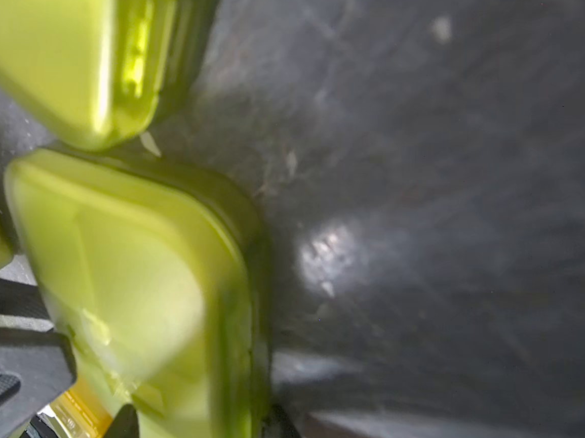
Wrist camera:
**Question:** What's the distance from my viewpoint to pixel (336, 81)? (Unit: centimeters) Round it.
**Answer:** 5

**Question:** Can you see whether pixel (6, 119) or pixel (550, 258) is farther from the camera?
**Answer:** pixel (6, 119)

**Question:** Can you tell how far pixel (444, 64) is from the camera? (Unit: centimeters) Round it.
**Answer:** 5

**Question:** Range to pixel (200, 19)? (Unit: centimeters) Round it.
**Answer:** 5

